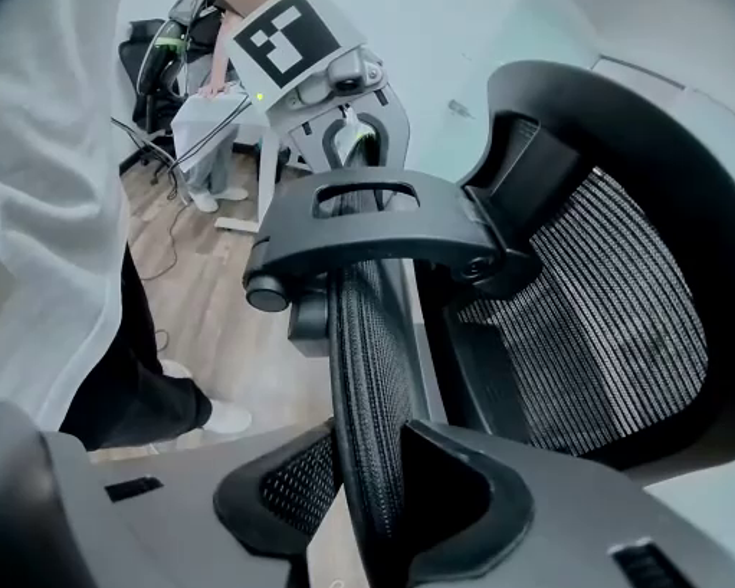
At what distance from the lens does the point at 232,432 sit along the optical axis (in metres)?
0.61

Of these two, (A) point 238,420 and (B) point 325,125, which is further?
(A) point 238,420

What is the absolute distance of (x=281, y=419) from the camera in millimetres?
717

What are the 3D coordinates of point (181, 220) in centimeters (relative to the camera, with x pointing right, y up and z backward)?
(-108.2, 44.3, -103.1)

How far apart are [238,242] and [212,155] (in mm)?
504

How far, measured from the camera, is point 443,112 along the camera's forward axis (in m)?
1.42

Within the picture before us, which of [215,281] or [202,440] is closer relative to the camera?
[202,440]

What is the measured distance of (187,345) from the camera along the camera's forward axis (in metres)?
0.73

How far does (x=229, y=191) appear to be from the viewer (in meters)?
1.21

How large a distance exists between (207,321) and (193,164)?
2.127 ft

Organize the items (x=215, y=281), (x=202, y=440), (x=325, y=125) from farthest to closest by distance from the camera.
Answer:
(x=215, y=281)
(x=202, y=440)
(x=325, y=125)

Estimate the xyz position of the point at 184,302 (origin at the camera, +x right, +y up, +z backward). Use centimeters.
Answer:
(-81.6, -2.7, -81.3)

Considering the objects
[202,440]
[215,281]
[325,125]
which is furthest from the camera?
[215,281]

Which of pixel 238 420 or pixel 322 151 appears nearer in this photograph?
pixel 322 151

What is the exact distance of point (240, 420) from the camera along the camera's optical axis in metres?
0.64

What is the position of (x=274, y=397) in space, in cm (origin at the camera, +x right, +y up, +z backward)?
(-36.6, -39.6, -75.2)

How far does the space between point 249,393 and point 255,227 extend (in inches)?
33.51

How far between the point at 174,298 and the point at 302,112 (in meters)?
1.05

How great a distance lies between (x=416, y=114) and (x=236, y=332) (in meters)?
1.96

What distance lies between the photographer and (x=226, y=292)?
91.0 centimetres

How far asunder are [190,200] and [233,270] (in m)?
0.70

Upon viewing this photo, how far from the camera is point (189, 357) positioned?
27.94 inches

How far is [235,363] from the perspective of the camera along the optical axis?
767 millimetres
